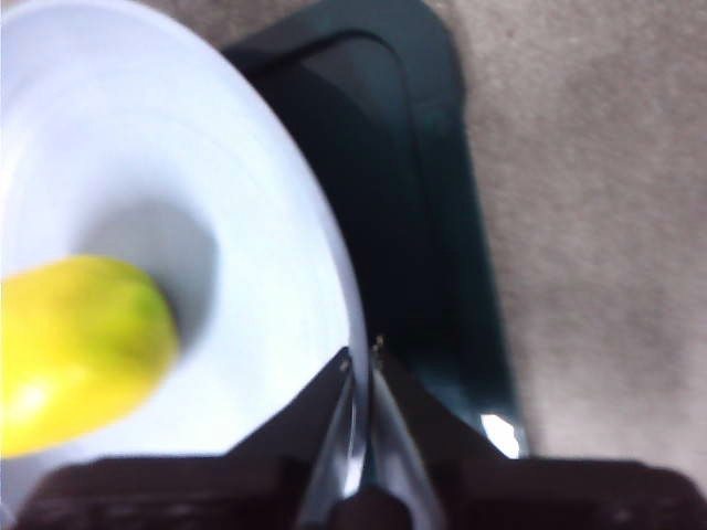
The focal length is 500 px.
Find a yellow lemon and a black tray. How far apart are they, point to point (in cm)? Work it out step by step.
Yellow lemon: at (77, 343), depth ≈ 12.6 cm
Black tray: at (409, 166), depth ≈ 12.9 cm
Offset across the image ≈ 9.5 cm
Depth offset = 12.9 - 12.6 = 0.3 cm
Total distance = sqrt(offset across the image^2 + depth offset^2) = sqrt(9.5^2 + 0.3^2) = 9.5 cm
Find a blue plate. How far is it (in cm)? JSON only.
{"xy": [222, 166], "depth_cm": 14.6}
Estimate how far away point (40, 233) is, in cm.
18.2
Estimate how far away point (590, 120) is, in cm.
11.4
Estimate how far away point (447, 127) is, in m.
0.122
